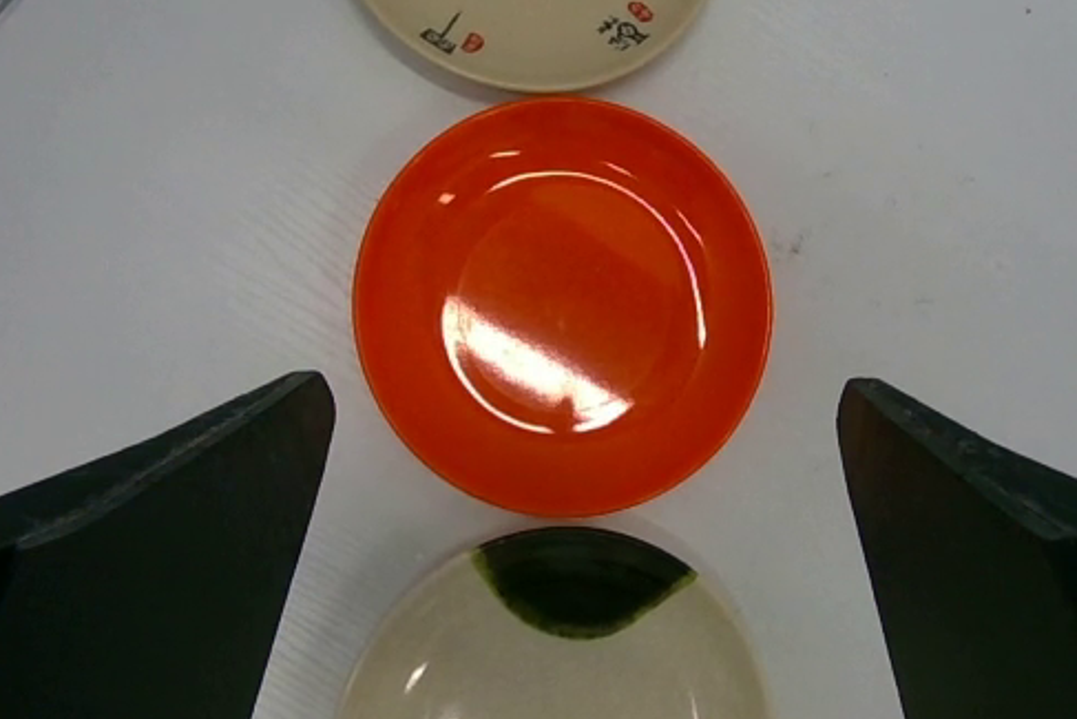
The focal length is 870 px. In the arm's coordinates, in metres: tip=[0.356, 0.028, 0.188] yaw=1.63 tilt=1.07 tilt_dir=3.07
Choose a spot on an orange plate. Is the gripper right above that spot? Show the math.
Orange plate: pixel (562, 304)
Spot straight below the gripper: (498, 419)
Error right in the image ~ 0.023 m
Error up in the image ~ 0.043 m
Image right, in the arm's axes = (cos(yaw), sin(yaw)) = (cos(1.63), sin(1.63)) = (-0.059, 0.998)
Image up, in the arm's axes = (-sin(yaw), cos(yaw)) = (-0.998, -0.059)
Move = error right * image right + error up * image up = 0.023 * (-0.059, 0.998) + 0.043 * (-0.998, -0.059) = (-0.044, 0.020) m
Target = tip + move = (0.356, 0.028) + (-0.044, 0.020) = (0.312, 0.048) m
Distance to move = sqrt((-0.044)**2 + 0.020**2) = 0.048 m
Lined up (within 0.02 m)? 0.048 >= 0.02, so no
